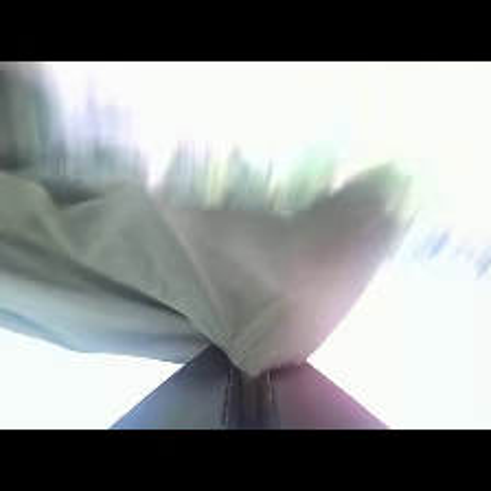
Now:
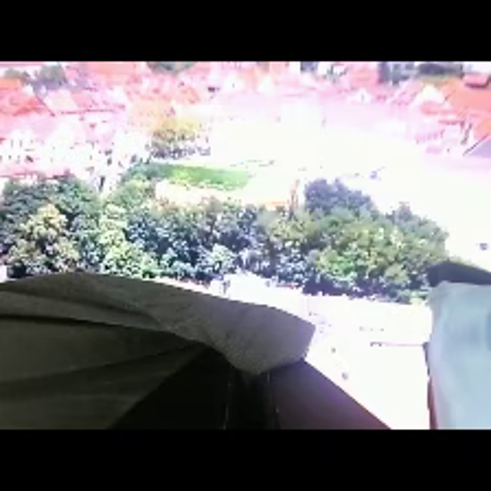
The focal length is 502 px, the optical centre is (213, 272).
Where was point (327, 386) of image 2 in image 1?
on the gripper
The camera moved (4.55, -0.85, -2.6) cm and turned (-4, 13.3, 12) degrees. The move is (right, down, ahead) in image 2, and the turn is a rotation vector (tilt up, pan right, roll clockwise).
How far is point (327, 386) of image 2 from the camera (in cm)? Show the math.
In image 1: it moves with the camera, so can't triangulate
Estimated depth ~ 12.2 cm
